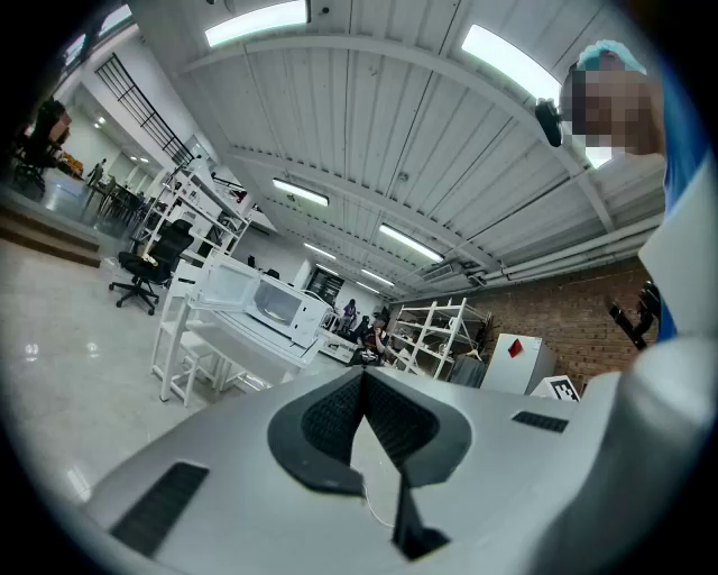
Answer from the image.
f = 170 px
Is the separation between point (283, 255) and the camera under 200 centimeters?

no

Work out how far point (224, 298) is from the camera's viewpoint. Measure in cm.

about 61.5 centimeters

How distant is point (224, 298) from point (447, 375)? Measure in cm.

about 263.1 centimeters

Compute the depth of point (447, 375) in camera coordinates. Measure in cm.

about 207.1 centimeters

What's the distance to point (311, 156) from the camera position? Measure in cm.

about 210.9 centimeters

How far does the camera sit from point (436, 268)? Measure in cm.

about 345.1 centimeters

